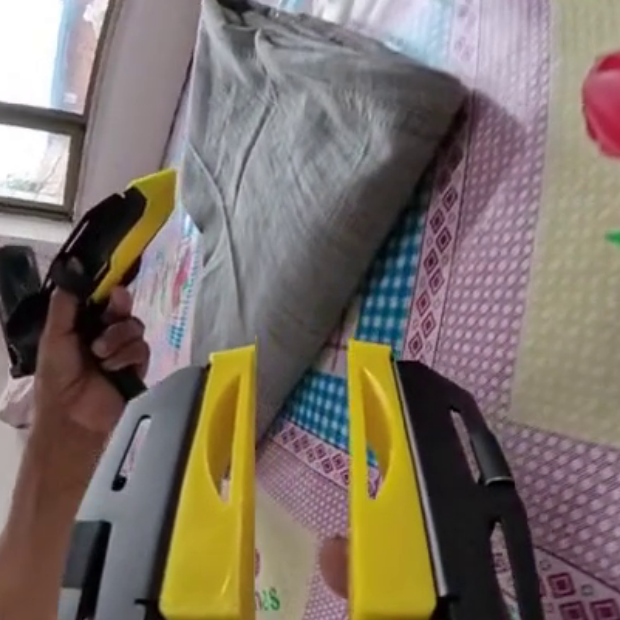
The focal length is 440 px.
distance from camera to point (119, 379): 11 inches
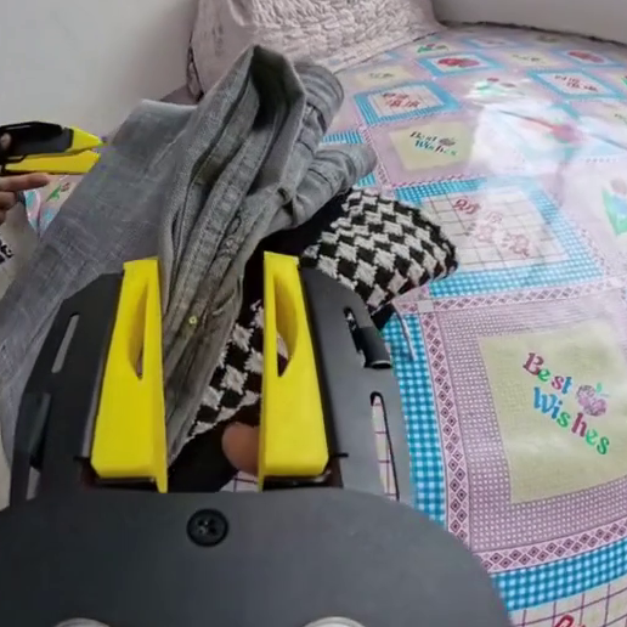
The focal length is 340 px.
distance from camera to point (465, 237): 16 inches
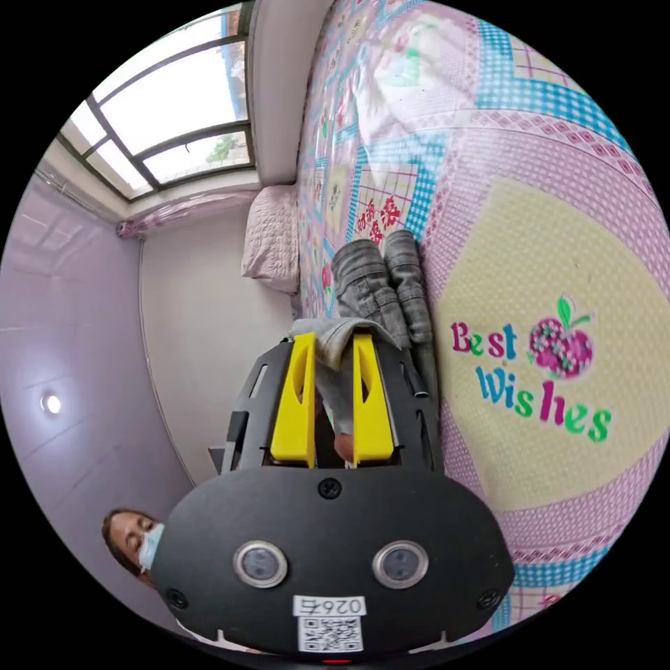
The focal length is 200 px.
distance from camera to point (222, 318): 74 inches
